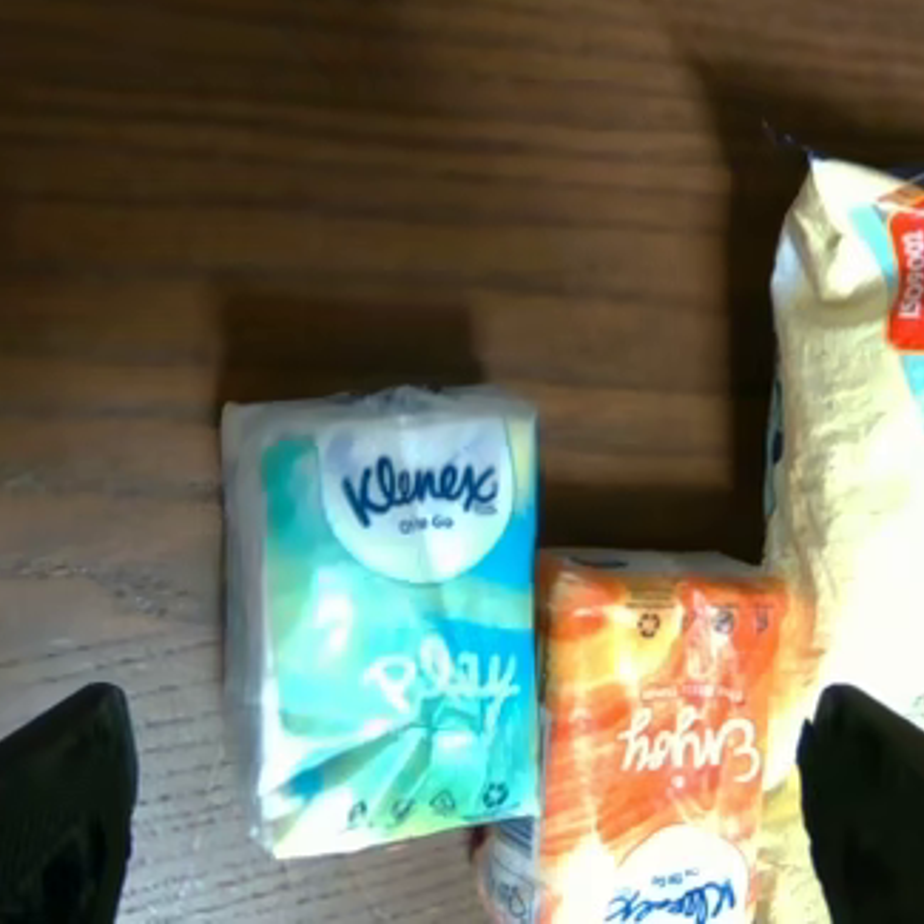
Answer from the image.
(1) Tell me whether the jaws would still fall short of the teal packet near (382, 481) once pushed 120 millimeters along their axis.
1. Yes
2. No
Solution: 2
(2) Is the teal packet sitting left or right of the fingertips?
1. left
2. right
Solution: 1
